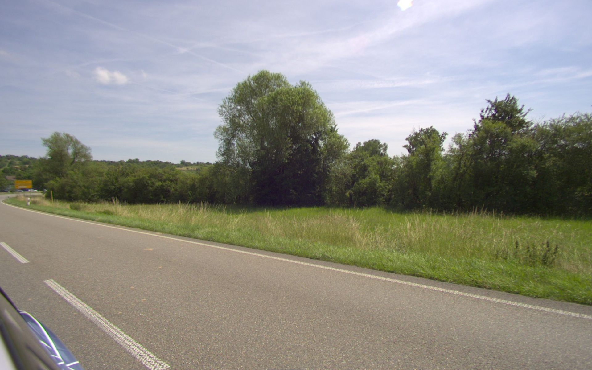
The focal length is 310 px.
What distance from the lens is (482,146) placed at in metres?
23.8

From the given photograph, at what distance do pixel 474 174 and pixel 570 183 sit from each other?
6184 millimetres

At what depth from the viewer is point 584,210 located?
2173 cm

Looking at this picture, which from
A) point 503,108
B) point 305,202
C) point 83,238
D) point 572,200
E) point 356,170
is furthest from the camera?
point 305,202

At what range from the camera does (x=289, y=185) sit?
31.5 m

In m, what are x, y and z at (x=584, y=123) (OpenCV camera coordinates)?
(21.37, -4.30, 22.43)

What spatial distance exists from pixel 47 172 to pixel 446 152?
84.7 metres

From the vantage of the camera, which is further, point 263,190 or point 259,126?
point 263,190

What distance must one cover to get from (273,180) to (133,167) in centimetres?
3483

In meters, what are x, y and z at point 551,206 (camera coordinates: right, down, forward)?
(18.99, 1.61, 22.43)

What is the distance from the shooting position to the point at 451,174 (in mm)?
24489

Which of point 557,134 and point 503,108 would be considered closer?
point 557,134

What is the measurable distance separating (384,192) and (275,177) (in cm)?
1151

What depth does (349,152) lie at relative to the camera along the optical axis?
33151mm

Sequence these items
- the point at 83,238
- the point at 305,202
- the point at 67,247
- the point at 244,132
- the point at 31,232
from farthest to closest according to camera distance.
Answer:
the point at 244,132
the point at 305,202
the point at 31,232
the point at 83,238
the point at 67,247

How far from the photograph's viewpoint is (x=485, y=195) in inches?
936

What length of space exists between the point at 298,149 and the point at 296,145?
89 cm

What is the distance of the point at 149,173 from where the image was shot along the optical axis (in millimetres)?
49055

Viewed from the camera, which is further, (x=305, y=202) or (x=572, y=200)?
(x=305, y=202)

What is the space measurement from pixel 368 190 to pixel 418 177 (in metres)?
5.40

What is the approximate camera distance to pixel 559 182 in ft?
67.6

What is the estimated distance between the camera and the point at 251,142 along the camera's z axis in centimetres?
3776

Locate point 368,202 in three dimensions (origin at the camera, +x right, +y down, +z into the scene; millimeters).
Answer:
(7652, 1782, 30555)
